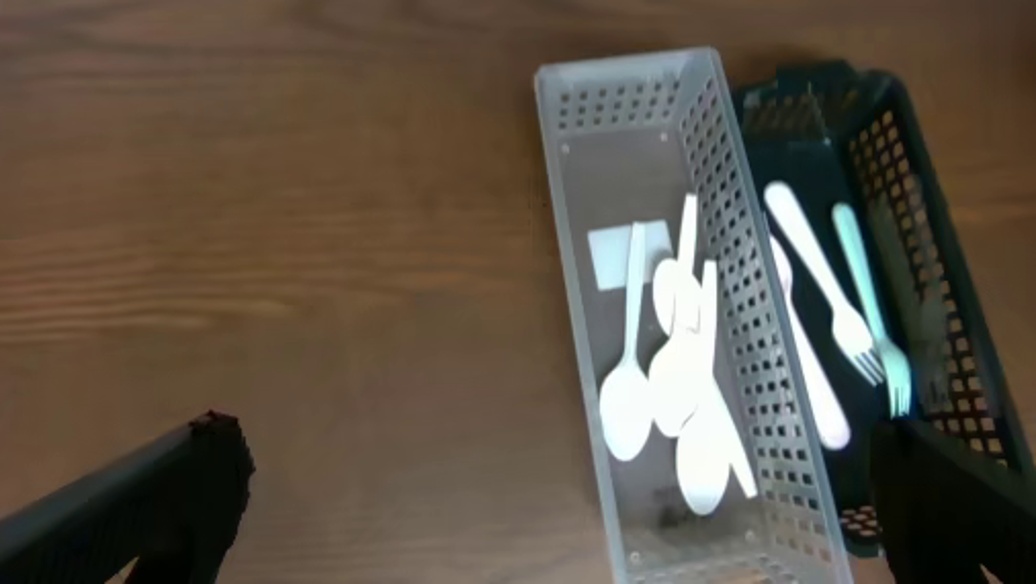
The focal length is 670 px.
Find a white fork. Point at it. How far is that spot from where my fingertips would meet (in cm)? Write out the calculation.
Where the fingertips would meet: pixel (545, 452), depth ≈ 9.5 cm
White fork: pixel (854, 337), depth ≈ 47.4 cm
Ahead = object depth − fingertip depth = 47.4 − 9.5 = 37.9 cm
Right of the fingertips ≈ 21.7 cm
Down from the fingertips ≈ 5.2 cm
Straight-line distance = √(ahead² + right² + down²) = √(37.9² + 21.7² + 5.2²) = 44.0 cm
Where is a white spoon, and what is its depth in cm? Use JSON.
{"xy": [625, 390], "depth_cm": 46.2}
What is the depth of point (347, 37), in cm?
54.2
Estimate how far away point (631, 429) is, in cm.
45.4
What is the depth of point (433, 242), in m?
0.493
